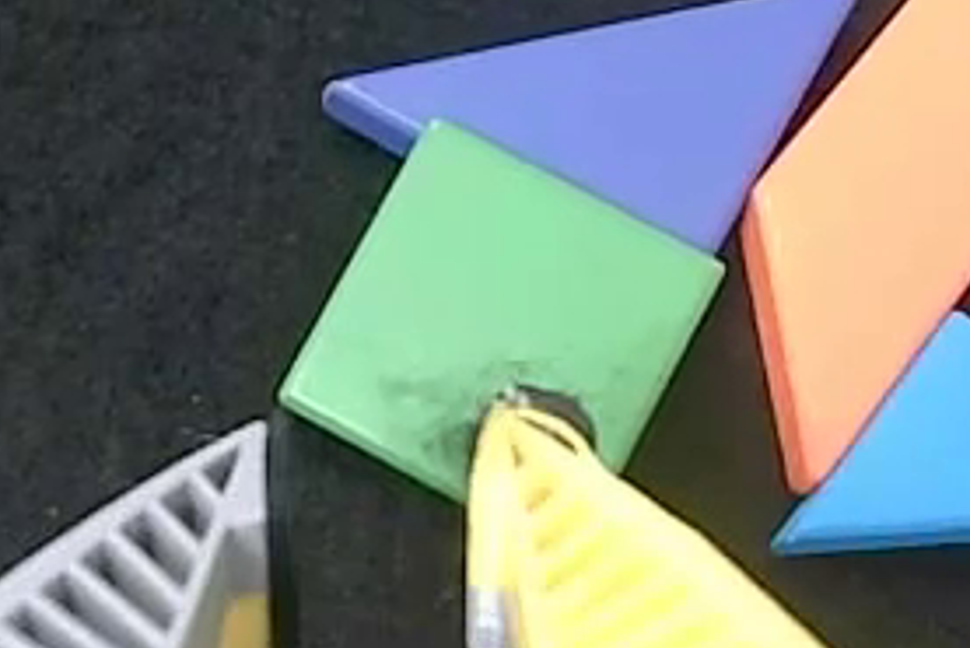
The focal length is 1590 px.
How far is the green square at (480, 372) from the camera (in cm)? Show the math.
True size ≈ 3.4 cm
Opposite edges: (424, 483), (576, 187)
Apparent size = sqrt((576 - 424)^2 + (483 - 187)^2) = 333 px
Depth = focal length * true size / apparent size = 1590 * 3.4 / 333 = 16.2 cm
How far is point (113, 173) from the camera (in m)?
0.18
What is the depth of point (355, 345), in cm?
16.1
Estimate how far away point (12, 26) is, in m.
0.18
